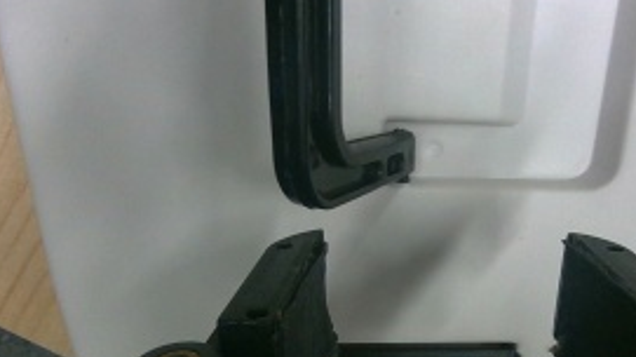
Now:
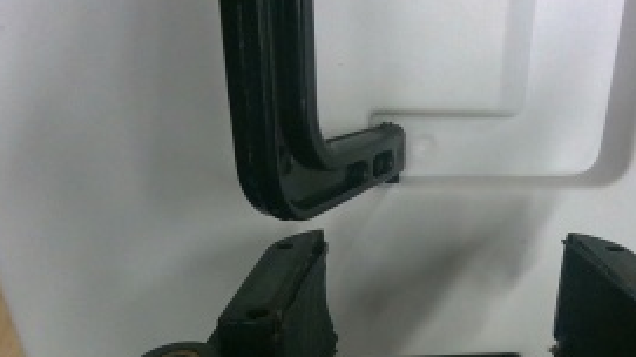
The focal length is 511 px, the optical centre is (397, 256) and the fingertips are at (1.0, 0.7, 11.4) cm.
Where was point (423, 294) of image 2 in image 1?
[427, 285]
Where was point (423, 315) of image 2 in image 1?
[427, 304]
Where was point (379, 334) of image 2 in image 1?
[384, 320]
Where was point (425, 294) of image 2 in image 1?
[429, 285]
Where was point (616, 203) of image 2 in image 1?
[606, 205]
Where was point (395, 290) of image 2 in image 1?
[401, 280]
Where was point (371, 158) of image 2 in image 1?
[385, 159]
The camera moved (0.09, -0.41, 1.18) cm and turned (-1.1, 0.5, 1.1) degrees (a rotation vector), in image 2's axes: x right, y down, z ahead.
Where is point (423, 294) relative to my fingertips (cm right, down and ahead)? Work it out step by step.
Match in image 1: (427, 285)
Lens distortion: small
With the camera's turn undone = (427, 285) rotated by (1.1, -0.5, -1.1) degrees = (423, 275)
Parallax in y = 275 − 294 = -19 px
Pixels from centre = 275 − 256 = 19 px
Depth = (focal length × move down − pixels from centre × move ahead) / parallax = (511 × (-0.41) − 19 × 1.18) / (-19) = (-209.51 − 22.42) / (-19) = -231.93 / (-19) = 12.2 cm
Right of the camera = (x − centre x) × depth / focal length = (423 − 397) × 12.2 / 511 = 0.6 cm
Down from the camera = (y − centre y) × depth / focal length = (294 − 256) × 12.2 / 511 = 0.9 cm
Offset = (right, down, depth) − fingertips = (0.6, 0.9, 12.2) − (1.0, 0.7, 11.4) = (-0.4, 0.2, 0.8) cm
Between the fingers? maybe
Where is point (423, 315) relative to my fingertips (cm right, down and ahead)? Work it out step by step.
Match in image 1: (427, 304)
Lens distortion: small
With the camera's turn undone = (427, 304) rotated by (1.1, -0.5, -1.1) degrees = (423, 294)
Parallax in y = 294 − 315 = -21 px
Pixels from centre = 294 − 256 = 38 px
Depth = (focal length × move down − pixels from centre × move ahead) / parallax = (511 × (-0.41) − 38 × 1.18) / (-21) = (-209.51 − 44.84) / (-21) = -254.35 / (-21) = 12.1 cm
Right of the camera = (x − centre x) × depth / focal length = (423 − 397) × 12.1 / 511 = 0.6 cm
Down from the camera = (y − centre y) × depth / focal length = (315 − 256) × 12.1 / 511 = 1.4 cm
Offset = (right, down, depth) − fingertips = (0.6, 1.4, 12.1) − (1.0, 0.7, 11.4) = (-0.4, 0.7, 0.7) cm
Between the fingers? maybe
